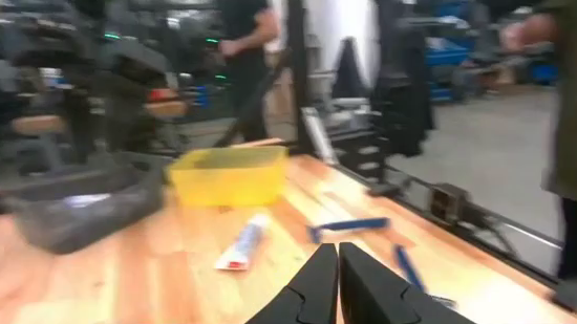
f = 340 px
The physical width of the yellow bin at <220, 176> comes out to 19 centimetres.
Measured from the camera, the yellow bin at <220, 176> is 55 centimetres away.
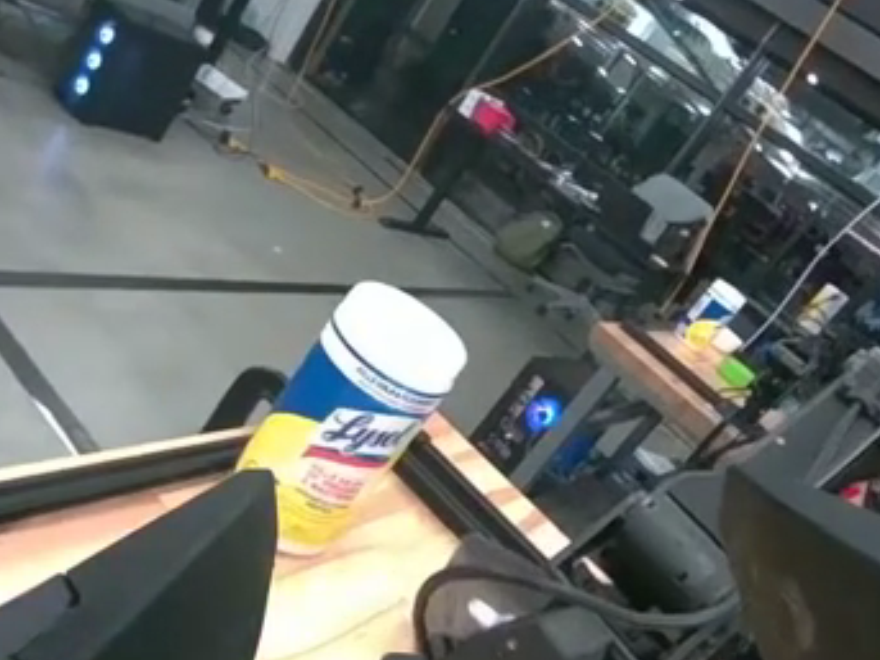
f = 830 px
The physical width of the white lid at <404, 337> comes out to 10 centimetres.
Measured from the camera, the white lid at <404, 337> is 63 centimetres away.
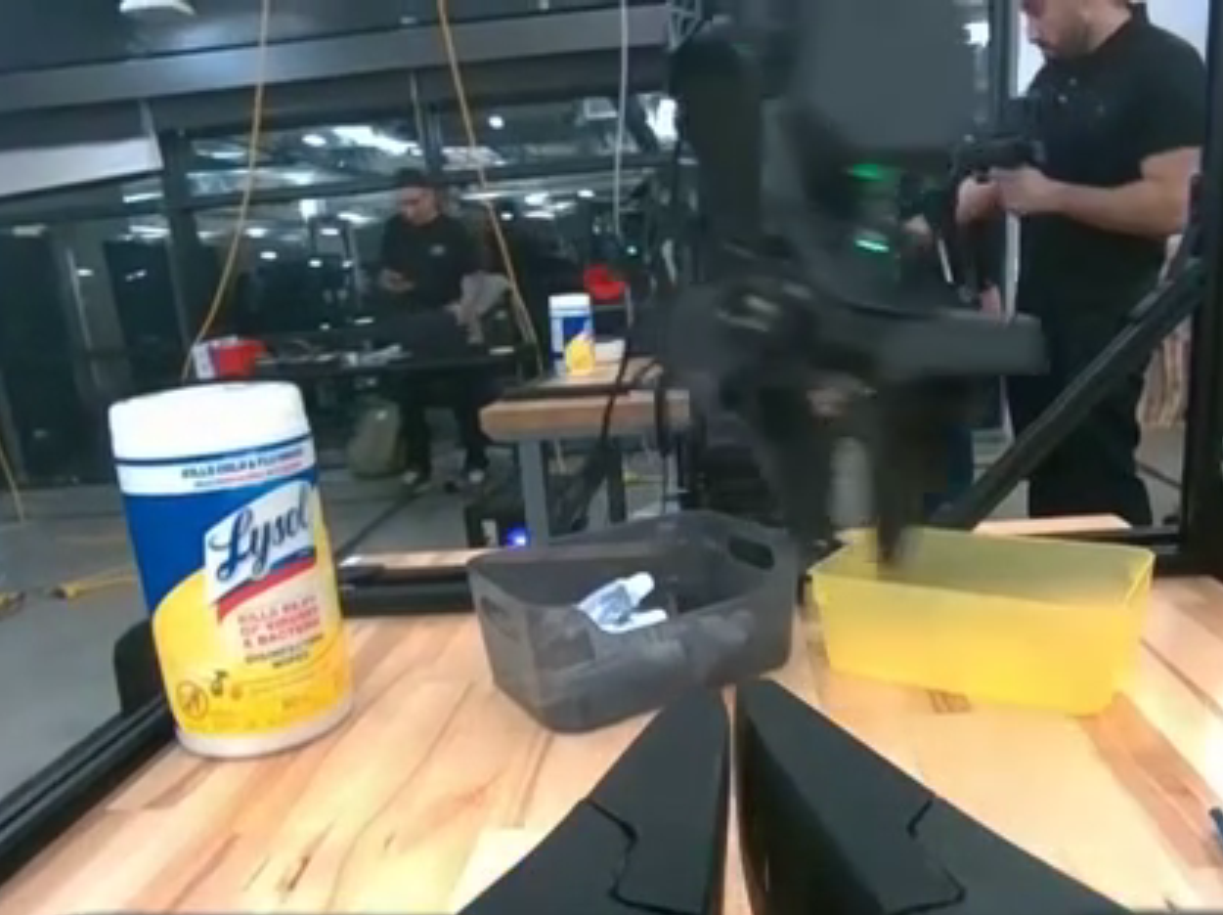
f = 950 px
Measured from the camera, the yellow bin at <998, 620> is 55 centimetres away.
